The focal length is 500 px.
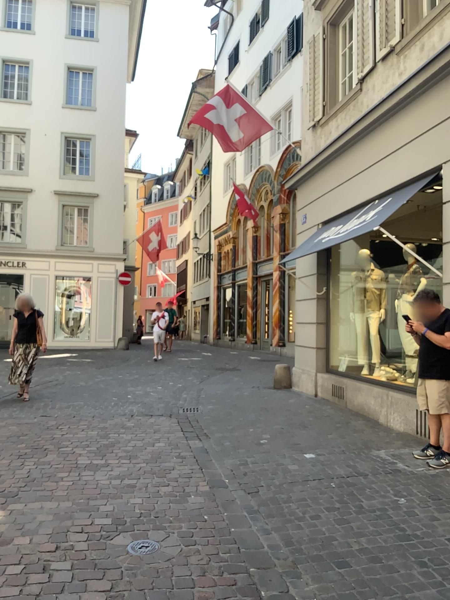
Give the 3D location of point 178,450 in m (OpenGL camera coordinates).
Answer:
(-0.46, -1.45, -4.82)

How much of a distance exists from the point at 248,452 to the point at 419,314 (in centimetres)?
205

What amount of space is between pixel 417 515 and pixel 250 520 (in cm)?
111

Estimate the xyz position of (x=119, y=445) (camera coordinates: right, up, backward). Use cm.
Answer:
(-103, -142, -488)

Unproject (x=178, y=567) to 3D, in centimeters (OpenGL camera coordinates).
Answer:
(-25, -142, -266)

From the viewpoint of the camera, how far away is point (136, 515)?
10.7 feet

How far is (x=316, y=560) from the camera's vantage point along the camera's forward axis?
9.16ft

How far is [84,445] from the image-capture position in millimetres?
4832

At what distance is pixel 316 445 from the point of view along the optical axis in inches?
196

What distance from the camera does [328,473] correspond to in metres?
4.17

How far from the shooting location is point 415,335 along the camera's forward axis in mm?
4723

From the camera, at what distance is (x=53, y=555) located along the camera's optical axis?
2717 millimetres

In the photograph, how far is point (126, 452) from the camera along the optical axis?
466cm

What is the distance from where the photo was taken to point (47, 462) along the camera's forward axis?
4.31 metres
